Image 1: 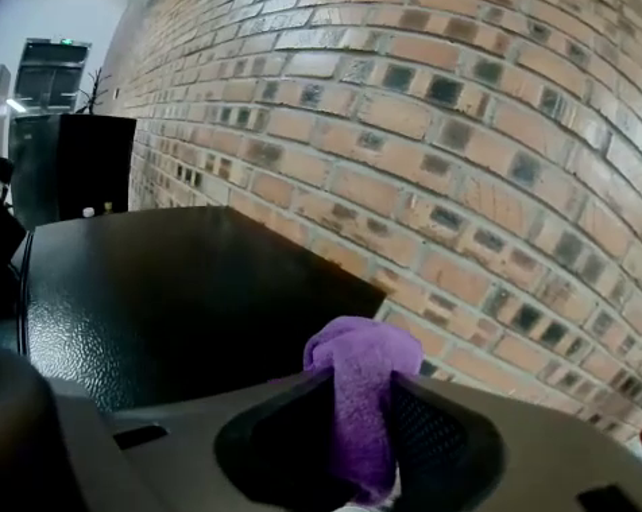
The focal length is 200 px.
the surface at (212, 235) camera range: 312 millimetres
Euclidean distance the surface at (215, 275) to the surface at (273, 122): 314 millimetres
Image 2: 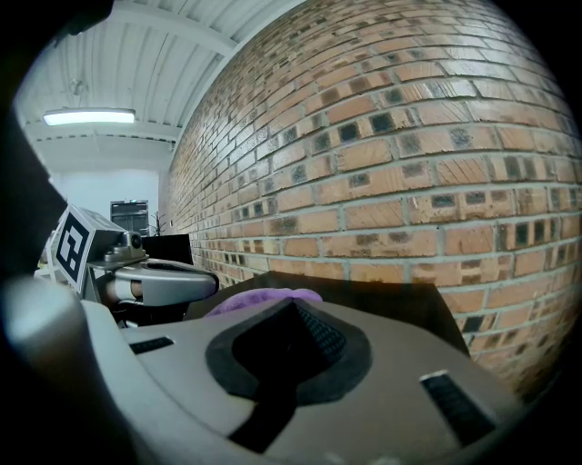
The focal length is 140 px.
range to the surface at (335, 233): 292 millimetres
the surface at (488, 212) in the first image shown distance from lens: 217 millimetres
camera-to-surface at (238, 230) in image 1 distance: 355 millimetres
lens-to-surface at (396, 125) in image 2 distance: 188 millimetres
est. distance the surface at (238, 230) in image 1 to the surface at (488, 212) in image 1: 396 millimetres
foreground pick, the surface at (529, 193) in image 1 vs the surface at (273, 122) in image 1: The surface at (529, 193) in image 1
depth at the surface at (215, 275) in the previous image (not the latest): 236 millimetres
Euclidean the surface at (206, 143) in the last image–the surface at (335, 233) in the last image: 929 millimetres
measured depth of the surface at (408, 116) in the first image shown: 245 millimetres
